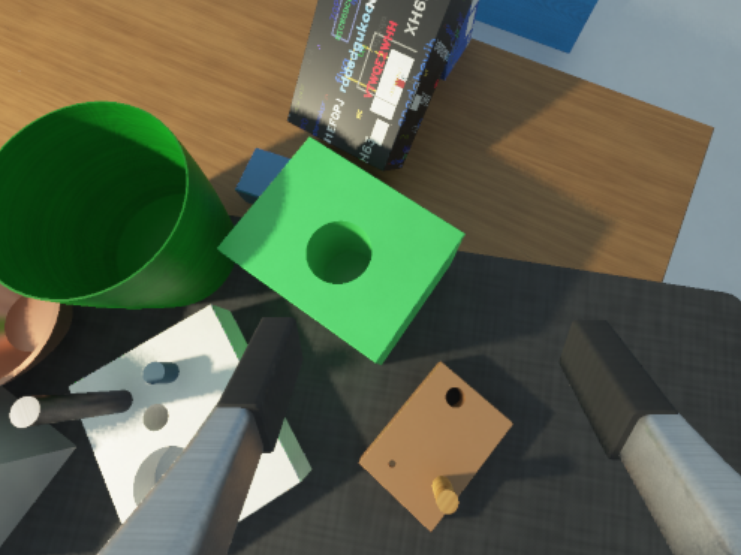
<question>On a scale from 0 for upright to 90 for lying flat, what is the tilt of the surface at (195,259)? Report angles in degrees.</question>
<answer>around 7 deg</answer>
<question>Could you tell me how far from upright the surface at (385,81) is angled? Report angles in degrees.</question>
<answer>around 52 deg</answer>
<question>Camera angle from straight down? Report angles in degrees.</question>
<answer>around 15 deg</answer>
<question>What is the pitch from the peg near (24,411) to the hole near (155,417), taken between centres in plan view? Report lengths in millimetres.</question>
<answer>around 24 mm</answer>
